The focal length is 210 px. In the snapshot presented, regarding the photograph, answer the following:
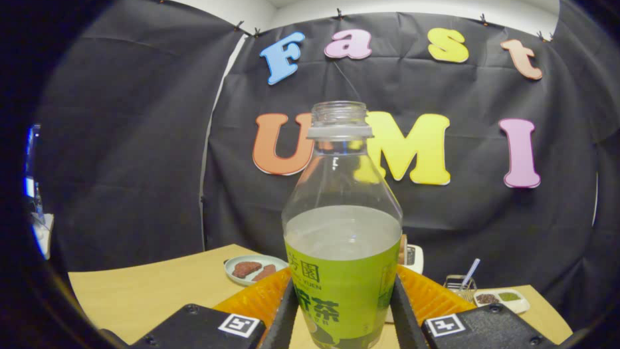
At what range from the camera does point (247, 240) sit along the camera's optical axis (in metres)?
0.85

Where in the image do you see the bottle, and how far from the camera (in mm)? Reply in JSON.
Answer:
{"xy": [342, 236], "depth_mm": 88}

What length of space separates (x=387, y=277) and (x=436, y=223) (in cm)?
59.7

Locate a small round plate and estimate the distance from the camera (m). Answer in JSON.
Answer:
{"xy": [255, 268], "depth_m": 0.600}

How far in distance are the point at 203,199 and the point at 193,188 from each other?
0.09m

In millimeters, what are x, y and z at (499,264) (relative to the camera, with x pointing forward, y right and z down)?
(432, 612, 348)

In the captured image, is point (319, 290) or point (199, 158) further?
point (199, 158)

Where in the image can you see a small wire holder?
(461, 282)

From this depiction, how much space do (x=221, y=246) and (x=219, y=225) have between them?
116 millimetres

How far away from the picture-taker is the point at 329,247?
8.8cm

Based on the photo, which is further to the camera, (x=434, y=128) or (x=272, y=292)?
(x=434, y=128)

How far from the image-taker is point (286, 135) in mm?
826

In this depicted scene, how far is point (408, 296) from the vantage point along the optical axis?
8.8cm

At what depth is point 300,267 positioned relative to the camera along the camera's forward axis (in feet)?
0.32

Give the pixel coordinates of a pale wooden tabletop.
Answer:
(141, 299)

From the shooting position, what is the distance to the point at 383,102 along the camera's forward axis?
0.69 m

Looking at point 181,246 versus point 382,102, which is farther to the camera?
point 181,246

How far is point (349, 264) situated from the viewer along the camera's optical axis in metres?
0.09

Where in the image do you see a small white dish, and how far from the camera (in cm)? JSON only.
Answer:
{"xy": [502, 298], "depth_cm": 28.8}

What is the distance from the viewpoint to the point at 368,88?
72.1 cm

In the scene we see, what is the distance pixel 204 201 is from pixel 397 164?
893 millimetres

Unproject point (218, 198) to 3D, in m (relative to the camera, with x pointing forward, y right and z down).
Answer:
(0.929, -0.433, 0.122)
